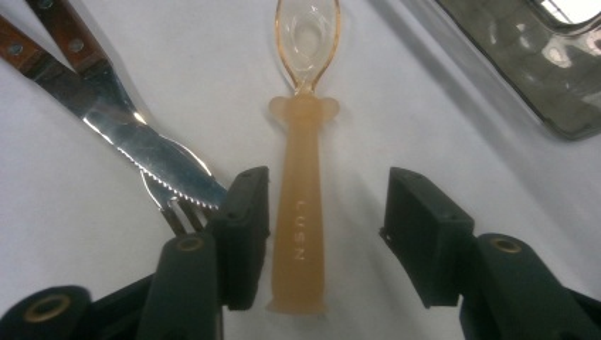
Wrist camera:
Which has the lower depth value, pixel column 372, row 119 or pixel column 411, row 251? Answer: pixel column 411, row 251
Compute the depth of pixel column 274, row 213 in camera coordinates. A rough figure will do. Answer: around 121 mm
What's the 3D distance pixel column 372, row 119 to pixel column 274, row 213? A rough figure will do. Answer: around 56 mm
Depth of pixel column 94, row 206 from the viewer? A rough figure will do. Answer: around 122 mm
